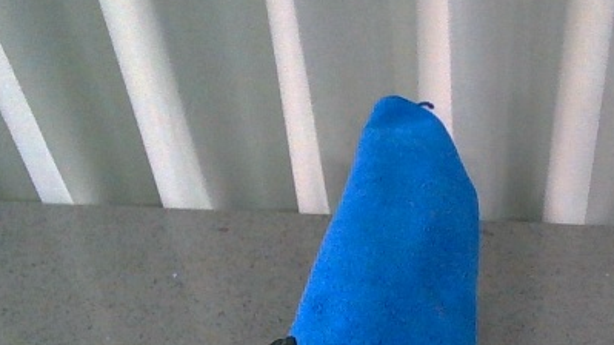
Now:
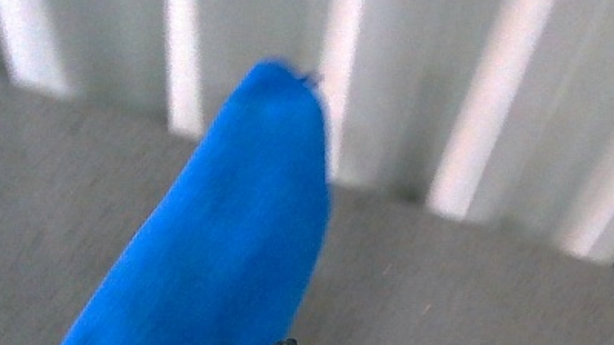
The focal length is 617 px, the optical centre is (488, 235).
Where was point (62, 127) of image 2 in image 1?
[213, 231]
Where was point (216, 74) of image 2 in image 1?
[331, 147]
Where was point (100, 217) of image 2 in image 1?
[266, 289]
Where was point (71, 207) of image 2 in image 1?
[239, 286]
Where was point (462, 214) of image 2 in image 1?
[582, 217]
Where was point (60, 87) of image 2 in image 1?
[204, 201]
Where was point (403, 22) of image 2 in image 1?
[488, 44]
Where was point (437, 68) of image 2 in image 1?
[526, 82]
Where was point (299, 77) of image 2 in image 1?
[417, 102]
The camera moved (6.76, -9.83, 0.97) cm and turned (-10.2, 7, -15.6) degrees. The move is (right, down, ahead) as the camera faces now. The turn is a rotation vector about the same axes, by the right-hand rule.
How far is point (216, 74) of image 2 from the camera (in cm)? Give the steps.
Match in image 1: (331, 147)
Lens distortion: small
With the camera's turn undone = (331, 147) rotated by (10.2, -7, 15.6) degrees = (287, -28)
Shift in y = -28 − 74 = -102 px
Pixels from centre = -28 − 235 = -263 px
Depth = (focal length × move down − pixels from centre × move ahead) / shift = (617 × (-9.83) − (-263) × 0.97) / (-102) = (-6065.11 − (-255.11)) / (-102) = -5810 / (-102) = 57.0 cm
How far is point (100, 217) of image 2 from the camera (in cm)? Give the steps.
Match in image 1: (266, 289)
Lens distortion: small
With the camera's turn undone = (266, 289) rotated by (10.2, -7, 15.6) degrees = (183, 104)
Shift in y = 104 − 217 = -113 px
Pixels from centre = 104 − 235 = -131 px
Depth = (focal length × move down − pixels from centre × move ahead) / shift = (617 × (-9.83) − (-131) × 0.97) / (-113) = (-6065.11 − (-127.07)) / (-113) = -5938.04 / (-113) = 52.5 cm
